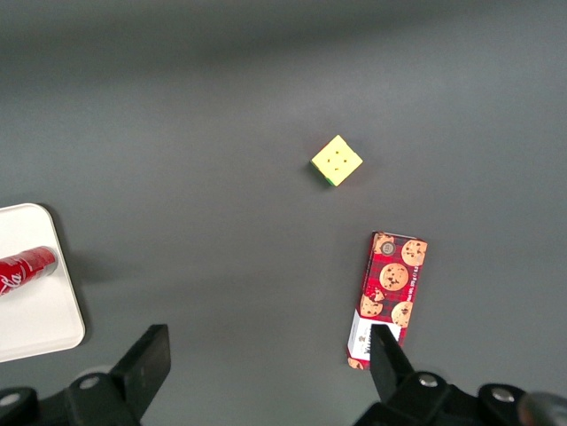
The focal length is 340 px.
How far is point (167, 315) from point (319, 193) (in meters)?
0.350

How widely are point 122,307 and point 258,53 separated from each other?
50.1 cm

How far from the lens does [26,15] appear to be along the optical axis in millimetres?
542

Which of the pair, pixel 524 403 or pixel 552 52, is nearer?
pixel 524 403

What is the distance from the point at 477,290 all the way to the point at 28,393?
671 mm

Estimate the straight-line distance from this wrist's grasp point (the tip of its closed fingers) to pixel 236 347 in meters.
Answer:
0.515

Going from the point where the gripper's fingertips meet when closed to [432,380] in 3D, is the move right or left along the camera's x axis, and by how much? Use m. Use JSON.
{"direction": "right", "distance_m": 0.050}

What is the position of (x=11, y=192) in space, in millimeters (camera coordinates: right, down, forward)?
(-475, -36, 581)

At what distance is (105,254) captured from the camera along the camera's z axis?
59.8 centimetres

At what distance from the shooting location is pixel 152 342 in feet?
0.412

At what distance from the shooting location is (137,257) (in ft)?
1.968

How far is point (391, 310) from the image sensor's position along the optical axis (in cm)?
57.8

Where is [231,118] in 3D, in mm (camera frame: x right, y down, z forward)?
(-93, -158, 569)

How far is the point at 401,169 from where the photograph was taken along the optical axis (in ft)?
1.915

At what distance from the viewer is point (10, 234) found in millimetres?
589

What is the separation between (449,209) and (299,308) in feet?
1.044

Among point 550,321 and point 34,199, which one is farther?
point 550,321

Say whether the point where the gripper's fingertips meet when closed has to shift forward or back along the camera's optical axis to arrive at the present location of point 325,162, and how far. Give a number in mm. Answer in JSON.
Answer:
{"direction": "forward", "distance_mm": 371}

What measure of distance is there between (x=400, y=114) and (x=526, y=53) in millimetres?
230

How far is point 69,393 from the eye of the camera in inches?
3.73

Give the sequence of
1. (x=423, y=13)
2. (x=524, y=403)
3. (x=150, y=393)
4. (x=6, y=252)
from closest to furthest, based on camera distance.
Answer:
(x=524, y=403), (x=150, y=393), (x=423, y=13), (x=6, y=252)

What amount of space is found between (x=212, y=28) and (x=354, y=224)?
15.75 inches

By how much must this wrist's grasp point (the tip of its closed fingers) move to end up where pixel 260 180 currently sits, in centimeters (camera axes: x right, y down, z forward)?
(-3.6, -10.9, 42.9)

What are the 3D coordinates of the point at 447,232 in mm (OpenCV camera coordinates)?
(283, 35, 600)

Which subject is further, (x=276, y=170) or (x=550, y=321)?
(x=550, y=321)

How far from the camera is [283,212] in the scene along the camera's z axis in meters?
0.592

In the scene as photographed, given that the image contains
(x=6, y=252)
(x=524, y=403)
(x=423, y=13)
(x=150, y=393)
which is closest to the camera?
(x=524, y=403)
